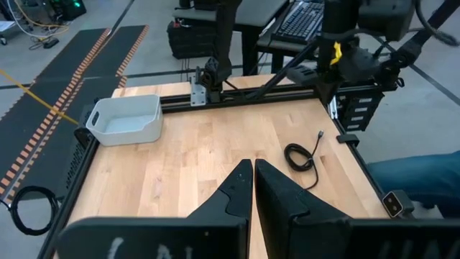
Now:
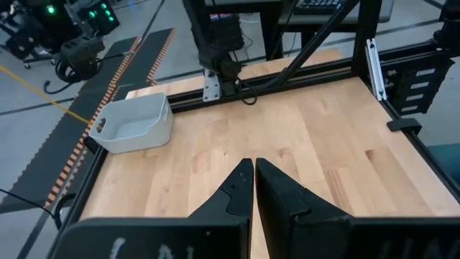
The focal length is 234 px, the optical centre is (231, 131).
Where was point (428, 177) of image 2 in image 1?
[360, 177]
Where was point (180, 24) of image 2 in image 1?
[153, 22]
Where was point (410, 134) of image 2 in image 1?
[351, 146]
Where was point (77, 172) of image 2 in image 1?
[32, 164]
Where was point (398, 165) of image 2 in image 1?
[342, 168]
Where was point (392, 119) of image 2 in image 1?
[340, 134]
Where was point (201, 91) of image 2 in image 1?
[188, 96]
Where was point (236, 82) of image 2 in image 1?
[221, 92]
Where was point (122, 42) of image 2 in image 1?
[89, 32]
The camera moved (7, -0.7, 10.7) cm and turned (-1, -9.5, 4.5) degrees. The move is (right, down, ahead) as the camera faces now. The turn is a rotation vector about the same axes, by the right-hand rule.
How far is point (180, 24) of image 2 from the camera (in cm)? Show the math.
Same point in image 1: (153, 22)
Lens distortion: small
Corrected for the turn = (153, 22) rotated by (1, 9.5, -4.5) degrees = (186, 27)
Parallax in x = 186 - 180 = 6 px, too small to triangulate
Depth by eye ≈ 362.2 cm
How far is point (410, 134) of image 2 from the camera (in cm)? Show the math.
Same point in image 1: (351, 146)
Lens distortion: small
Corrected for the turn = (351, 146) rotated by (1, 9.5, -4.5) degrees = (406, 131)
Parallax in x = 406 - 410 = -4 px, too small to triangulate
Depth by eye ≈ 47.8 cm
